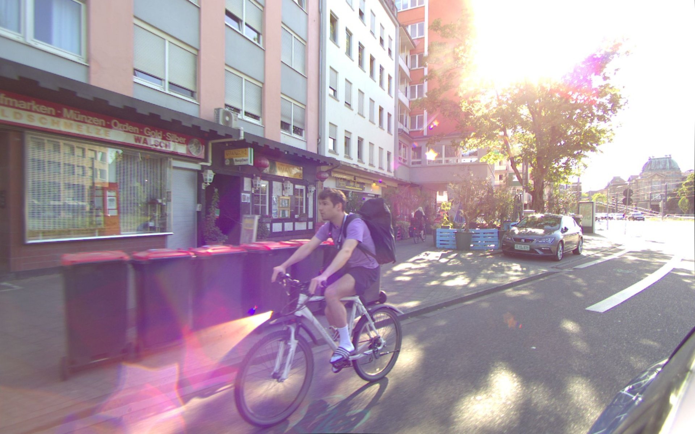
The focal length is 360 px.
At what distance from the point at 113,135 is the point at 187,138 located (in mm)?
2186

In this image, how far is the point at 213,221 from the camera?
11077 millimetres

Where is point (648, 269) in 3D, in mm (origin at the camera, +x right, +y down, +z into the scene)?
(8007, 1427, 9404)

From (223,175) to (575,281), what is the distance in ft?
36.9

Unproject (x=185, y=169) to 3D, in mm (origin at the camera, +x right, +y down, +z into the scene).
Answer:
(-4801, -1283, 10994)

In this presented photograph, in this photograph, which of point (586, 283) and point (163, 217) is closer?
point (586, 283)

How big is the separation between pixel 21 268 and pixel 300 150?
353 inches

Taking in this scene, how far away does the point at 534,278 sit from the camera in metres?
8.19

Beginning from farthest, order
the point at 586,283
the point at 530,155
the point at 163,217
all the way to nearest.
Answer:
1. the point at 530,155
2. the point at 163,217
3. the point at 586,283

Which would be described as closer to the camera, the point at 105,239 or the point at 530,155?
the point at 105,239

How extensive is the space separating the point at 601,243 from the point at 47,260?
21.1 m

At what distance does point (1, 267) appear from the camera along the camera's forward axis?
740cm

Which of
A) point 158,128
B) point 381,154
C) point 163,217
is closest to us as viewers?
point 158,128

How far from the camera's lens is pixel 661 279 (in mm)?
8078

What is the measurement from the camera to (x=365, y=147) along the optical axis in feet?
78.2

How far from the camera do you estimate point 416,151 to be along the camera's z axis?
113ft

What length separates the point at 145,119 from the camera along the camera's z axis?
9.28 metres

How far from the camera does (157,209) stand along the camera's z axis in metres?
10.4

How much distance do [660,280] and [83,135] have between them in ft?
43.1

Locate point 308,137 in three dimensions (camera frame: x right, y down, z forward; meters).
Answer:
(-1.65, -3.49, 17.27)

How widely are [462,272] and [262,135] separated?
9.21 m

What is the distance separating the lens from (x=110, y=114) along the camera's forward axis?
8797 mm

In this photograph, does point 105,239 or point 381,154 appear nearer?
point 105,239
